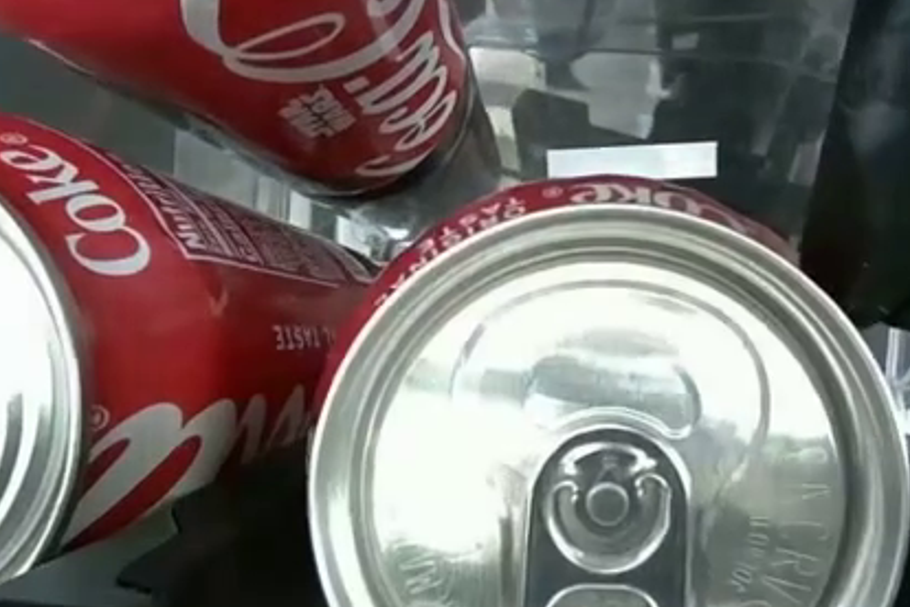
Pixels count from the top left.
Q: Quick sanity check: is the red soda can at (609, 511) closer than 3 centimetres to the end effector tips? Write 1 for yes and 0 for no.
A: 0
